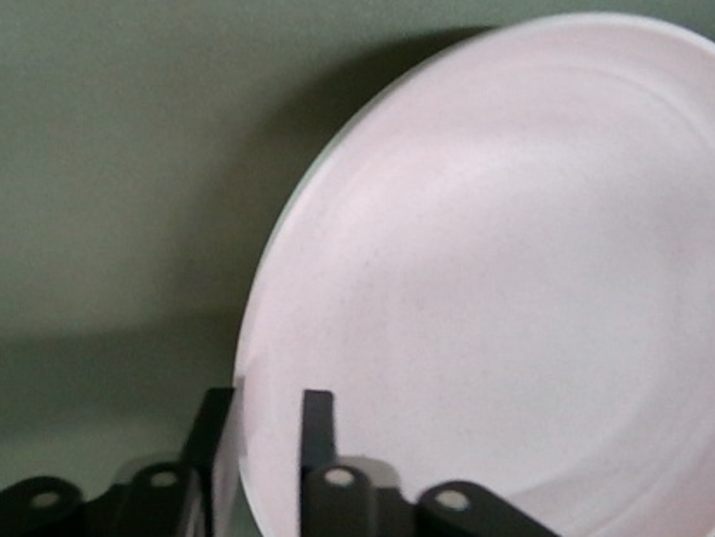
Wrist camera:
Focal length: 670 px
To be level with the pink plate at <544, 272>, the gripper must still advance 0.049m.
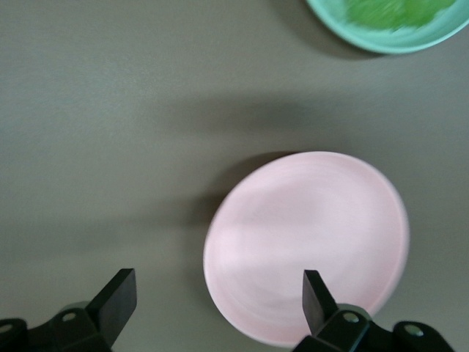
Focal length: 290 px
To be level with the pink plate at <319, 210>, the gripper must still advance 0.124m.
